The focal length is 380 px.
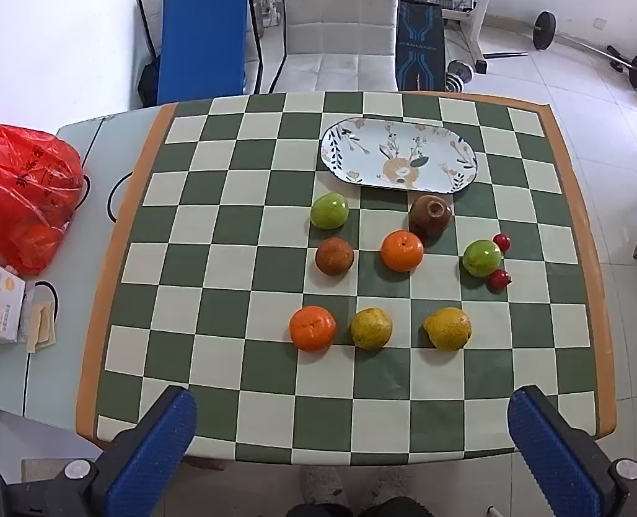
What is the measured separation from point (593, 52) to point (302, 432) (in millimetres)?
3230

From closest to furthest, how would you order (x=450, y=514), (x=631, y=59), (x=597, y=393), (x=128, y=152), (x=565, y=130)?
(x=597, y=393) < (x=128, y=152) < (x=450, y=514) < (x=565, y=130) < (x=631, y=59)

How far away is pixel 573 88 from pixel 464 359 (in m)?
2.262

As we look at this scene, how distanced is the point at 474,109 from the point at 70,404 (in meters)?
0.963

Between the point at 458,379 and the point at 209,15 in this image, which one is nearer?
the point at 458,379

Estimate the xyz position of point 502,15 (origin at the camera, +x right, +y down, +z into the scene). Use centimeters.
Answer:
(121.8, -170.4, 200.0)

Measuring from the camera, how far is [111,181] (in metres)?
0.692

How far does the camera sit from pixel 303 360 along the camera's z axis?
0.527m

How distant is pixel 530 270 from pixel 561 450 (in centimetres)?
57.2

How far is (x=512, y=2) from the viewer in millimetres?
1887

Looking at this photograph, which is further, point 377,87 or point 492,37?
point 492,37

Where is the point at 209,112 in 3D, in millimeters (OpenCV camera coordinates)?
(-235, -310, 747)

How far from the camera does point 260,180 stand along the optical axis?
66.2cm

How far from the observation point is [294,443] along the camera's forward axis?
18.78 inches

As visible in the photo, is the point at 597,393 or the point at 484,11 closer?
the point at 597,393

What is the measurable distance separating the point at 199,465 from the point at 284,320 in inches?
33.04

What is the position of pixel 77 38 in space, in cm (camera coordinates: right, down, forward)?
(-68.3, -61.6, 77.0)

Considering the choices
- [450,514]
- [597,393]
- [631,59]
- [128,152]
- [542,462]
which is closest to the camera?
[542,462]

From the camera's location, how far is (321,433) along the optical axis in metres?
0.482

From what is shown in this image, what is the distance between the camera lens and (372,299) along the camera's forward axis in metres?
0.558

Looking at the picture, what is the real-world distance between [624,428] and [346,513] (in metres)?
1.136

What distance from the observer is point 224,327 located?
553mm

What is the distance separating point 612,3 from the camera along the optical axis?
1.589 m
